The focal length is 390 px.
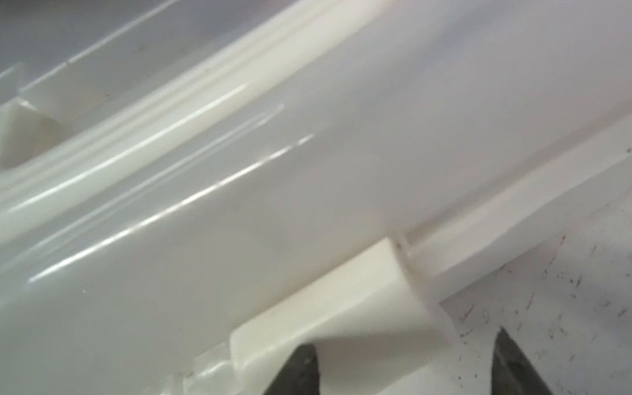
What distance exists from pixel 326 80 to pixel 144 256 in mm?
49

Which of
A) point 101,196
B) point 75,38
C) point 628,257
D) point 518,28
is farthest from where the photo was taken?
point 628,257

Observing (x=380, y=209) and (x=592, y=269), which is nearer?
(x=380, y=209)

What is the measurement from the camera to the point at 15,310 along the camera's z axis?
0.309ft

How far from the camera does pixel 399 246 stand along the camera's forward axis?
10.5 cm

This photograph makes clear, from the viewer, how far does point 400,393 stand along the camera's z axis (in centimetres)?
16.8

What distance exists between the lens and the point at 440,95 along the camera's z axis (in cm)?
7.6

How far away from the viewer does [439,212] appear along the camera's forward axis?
0.10 meters

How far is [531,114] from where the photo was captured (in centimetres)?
8.1

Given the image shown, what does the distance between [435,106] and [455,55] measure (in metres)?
0.01

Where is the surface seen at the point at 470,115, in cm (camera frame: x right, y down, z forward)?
(3.4, -1.7, 7.9)

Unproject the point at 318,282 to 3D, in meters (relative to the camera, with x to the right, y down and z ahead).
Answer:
(0.002, 0.019, 0.101)

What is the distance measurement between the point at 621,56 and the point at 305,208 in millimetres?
79

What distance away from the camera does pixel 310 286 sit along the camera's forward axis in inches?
4.03

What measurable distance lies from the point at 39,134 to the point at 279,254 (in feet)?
0.23

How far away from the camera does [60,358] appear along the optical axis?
105mm

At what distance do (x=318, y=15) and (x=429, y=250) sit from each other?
0.205 ft

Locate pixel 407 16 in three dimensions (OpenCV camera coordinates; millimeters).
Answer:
(18, -34, 73)

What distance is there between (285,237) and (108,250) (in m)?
0.03

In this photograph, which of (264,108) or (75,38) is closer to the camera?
(264,108)

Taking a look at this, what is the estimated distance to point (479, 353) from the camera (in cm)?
15.8

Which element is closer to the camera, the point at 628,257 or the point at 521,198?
the point at 521,198

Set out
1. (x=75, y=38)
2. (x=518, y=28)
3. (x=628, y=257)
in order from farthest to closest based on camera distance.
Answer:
(x=628, y=257)
(x=75, y=38)
(x=518, y=28)
